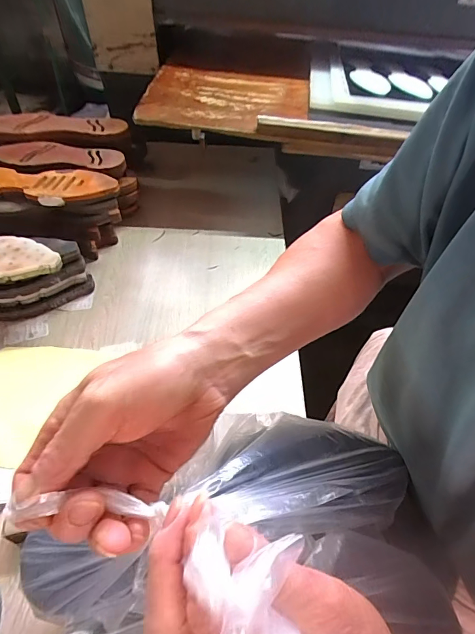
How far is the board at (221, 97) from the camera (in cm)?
95.7
